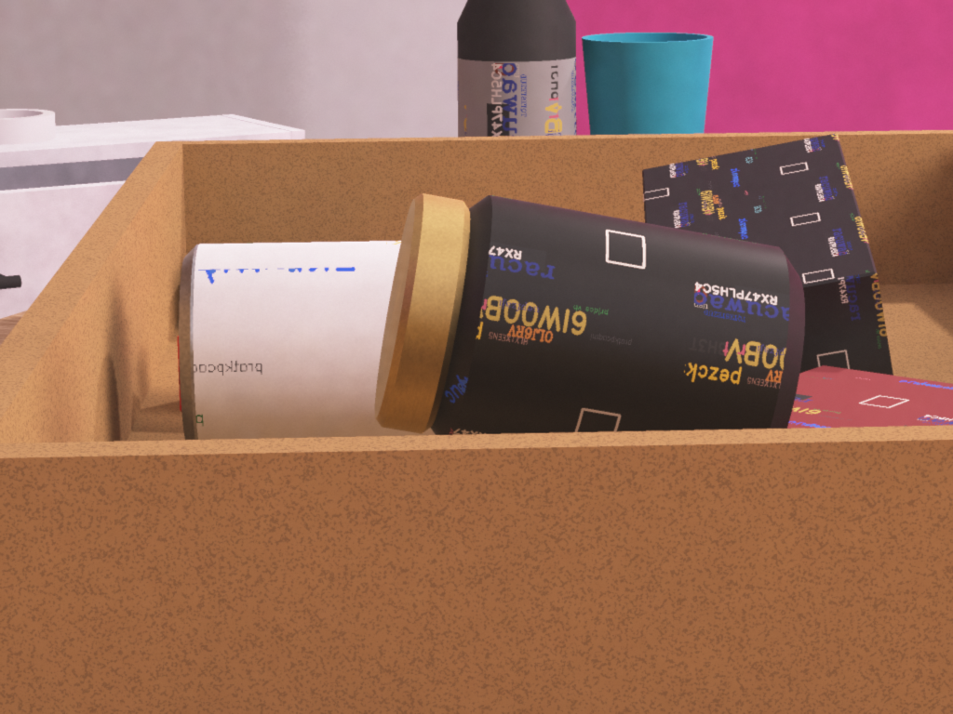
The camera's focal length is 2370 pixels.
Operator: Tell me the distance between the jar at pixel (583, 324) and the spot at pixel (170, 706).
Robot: Taking depth into account, the jar at pixel (583, 324) and the spot at pixel (170, 706) are 15 centimeters apart.
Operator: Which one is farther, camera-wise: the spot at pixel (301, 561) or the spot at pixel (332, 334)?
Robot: Between the spot at pixel (301, 561) and the spot at pixel (332, 334), the more distant from the lens is the spot at pixel (332, 334).
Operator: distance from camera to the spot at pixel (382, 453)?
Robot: The camera is separated from the spot at pixel (382, 453) by 53 centimeters.
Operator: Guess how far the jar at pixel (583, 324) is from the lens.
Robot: The jar at pixel (583, 324) sits 61 centimeters from the camera.
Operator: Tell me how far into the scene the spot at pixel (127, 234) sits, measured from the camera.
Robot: The scene depth at the spot at pixel (127, 234) is 86 centimeters.
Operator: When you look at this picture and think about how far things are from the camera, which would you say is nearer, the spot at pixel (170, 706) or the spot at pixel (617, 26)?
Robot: Between the spot at pixel (170, 706) and the spot at pixel (617, 26), the one more in the foreground is the spot at pixel (170, 706).
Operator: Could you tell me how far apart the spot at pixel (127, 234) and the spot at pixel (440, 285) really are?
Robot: The segment joining the spot at pixel (127, 234) and the spot at pixel (440, 285) has a length of 27 centimeters.
